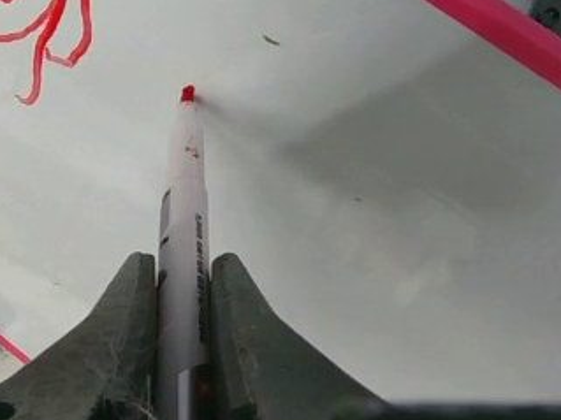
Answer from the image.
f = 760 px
Tell me how far into the scene the spot at <296, 111> sits, measured from the camera. Answer in cm. Answer in JSON.

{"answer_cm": 18}

In this picture, how far from the camera is the spot at <521, 299> in cm? Answer in JSON.

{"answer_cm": 18}

What's the camera depth reading for the spot at <356, 387> in cm? Answer in JSON.

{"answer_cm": 9}

